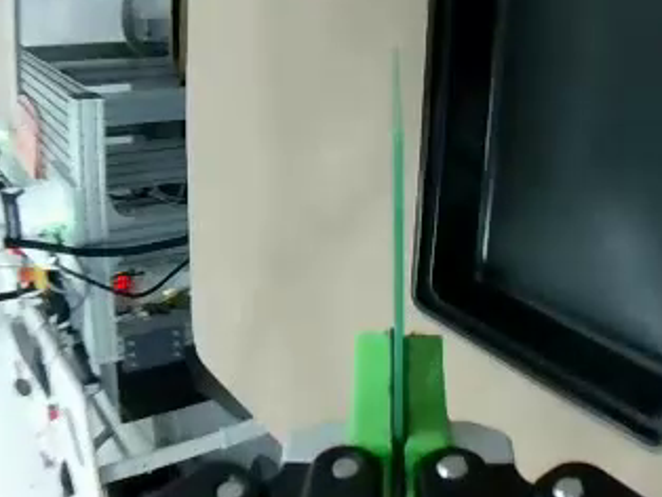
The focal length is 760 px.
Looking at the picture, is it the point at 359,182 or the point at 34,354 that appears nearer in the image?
the point at 359,182

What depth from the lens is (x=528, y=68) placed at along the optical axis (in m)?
0.287

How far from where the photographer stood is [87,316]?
1614 mm

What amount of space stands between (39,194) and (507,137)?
56.29 inches

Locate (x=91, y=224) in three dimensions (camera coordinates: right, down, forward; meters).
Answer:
(-0.505, -0.044, 1.539)

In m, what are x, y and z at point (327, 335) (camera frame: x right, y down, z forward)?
(-0.002, 0.054, 0.460)

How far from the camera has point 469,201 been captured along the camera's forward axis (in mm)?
319

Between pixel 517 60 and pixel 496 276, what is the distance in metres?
0.095

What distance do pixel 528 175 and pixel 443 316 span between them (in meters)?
0.070

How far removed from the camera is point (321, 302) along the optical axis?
18.07 inches

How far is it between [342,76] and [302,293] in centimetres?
14.6

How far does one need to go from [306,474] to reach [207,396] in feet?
8.705

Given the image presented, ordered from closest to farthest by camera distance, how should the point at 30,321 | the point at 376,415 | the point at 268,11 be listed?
the point at 376,415, the point at 268,11, the point at 30,321

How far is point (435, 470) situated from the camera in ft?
0.354

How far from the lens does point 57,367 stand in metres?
1.791

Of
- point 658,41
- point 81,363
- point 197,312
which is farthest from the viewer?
point 81,363

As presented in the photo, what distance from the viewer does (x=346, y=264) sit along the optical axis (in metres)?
0.428

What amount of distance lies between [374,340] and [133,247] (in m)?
1.491

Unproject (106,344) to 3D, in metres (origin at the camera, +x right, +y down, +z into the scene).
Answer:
(-0.509, 0.223, 1.658)

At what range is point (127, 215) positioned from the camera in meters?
1.605

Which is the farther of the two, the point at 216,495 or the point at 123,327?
the point at 123,327

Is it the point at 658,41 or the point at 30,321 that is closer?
the point at 658,41

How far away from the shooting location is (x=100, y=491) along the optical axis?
5.548 ft
